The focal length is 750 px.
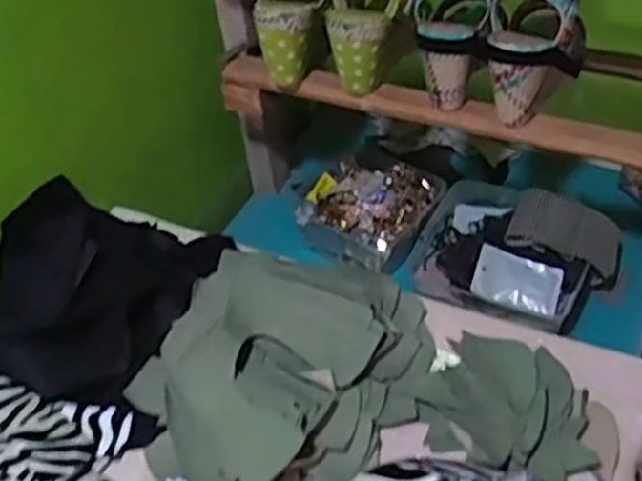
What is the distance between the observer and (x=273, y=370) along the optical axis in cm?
64.4

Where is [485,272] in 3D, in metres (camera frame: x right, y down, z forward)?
(0.187, 0.037, 0.840)

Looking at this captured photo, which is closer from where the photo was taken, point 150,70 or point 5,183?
point 5,183

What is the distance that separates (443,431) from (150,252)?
340mm

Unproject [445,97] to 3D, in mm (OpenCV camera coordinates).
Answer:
(129, -147, 766)

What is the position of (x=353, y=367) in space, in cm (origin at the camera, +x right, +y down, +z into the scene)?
(2.8, 11.0, 65.1)

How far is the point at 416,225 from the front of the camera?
3.093 ft

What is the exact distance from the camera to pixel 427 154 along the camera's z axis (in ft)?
3.797

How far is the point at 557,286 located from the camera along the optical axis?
83.4 cm

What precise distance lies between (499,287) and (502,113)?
0.200 metres

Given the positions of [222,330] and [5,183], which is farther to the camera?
[5,183]

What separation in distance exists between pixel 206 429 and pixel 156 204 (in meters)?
0.388

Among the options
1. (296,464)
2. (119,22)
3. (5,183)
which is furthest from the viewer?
(119,22)

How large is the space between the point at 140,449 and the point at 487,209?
524mm

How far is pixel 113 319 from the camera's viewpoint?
70.9 cm

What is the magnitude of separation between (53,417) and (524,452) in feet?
1.303

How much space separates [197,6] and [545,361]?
619mm

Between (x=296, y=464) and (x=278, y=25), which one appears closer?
(x=296, y=464)

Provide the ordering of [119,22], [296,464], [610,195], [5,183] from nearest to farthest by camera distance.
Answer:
1. [296,464]
2. [5,183]
3. [119,22]
4. [610,195]

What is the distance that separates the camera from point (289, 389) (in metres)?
0.632

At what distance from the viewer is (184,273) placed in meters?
0.751

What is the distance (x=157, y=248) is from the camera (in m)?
0.777

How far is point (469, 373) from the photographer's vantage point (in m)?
0.656
